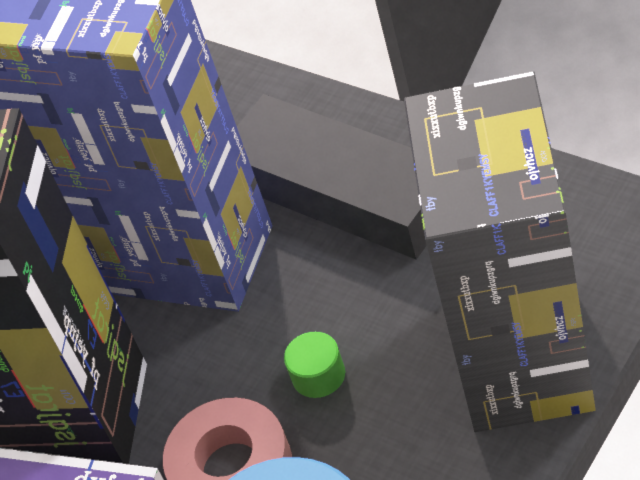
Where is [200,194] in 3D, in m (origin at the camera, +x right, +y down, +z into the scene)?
(-0.064, -0.024, 0.937)

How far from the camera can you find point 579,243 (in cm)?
98.8

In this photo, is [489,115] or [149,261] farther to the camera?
[149,261]

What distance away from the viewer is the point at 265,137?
104.6cm

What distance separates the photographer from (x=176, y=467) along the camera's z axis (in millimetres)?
927

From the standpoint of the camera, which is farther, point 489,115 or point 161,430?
point 161,430

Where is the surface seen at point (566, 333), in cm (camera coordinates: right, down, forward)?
(12.2, 4.6, 86.1)

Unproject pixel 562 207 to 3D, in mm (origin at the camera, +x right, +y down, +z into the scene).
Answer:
(110, -15, 791)

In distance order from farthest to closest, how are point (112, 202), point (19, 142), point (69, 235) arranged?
point (112, 202), point (69, 235), point (19, 142)

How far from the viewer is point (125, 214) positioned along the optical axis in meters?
0.959

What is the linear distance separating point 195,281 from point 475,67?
42.11 inches

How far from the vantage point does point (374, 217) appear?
995mm

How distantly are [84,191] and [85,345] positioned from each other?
0.318ft

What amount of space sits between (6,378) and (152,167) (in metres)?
0.133

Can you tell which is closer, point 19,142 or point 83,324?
point 19,142

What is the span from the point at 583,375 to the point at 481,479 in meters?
0.077

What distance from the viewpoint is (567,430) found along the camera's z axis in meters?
0.914

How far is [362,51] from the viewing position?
2063 mm

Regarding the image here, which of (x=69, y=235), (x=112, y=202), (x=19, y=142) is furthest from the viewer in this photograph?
(x=112, y=202)

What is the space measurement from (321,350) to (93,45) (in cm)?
21.5

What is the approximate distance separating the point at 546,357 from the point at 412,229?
143 mm

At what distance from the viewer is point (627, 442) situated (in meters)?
1.665

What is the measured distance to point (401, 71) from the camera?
1.820 meters
